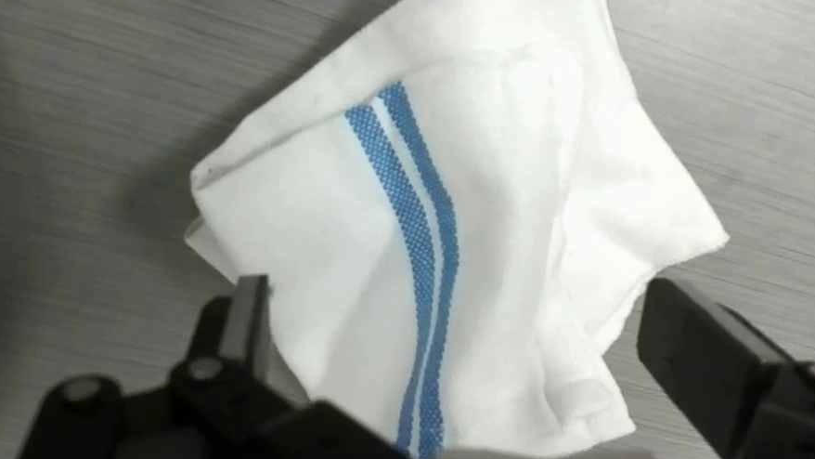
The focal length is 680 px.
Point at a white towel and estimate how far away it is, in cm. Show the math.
Position in the image: (454, 193)
Edge pixels: (294, 371), (650, 122)
Apparent span = √((650 − 294)² + (371 − 122)²) = 434 px
Physical span ≈ 15.2 cm
Distance = focal length × physical span / apparent span = 680 × 15.2 / 434 = 23.8 cm
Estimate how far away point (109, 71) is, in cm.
24.1
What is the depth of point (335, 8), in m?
0.243
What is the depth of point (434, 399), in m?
0.227
